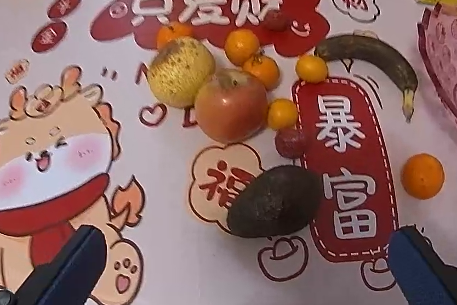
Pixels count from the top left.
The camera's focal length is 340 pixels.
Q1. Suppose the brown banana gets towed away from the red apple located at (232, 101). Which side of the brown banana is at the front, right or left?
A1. Right.

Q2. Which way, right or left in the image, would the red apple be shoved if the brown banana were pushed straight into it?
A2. Left.

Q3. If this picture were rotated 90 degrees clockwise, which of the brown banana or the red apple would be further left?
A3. The red apple.

